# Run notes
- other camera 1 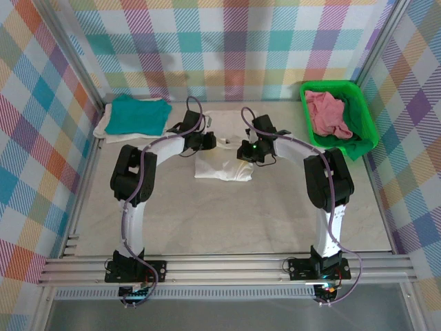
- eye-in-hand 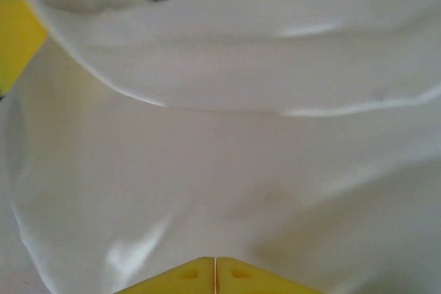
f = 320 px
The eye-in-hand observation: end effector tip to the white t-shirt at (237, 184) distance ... 1.9 inches
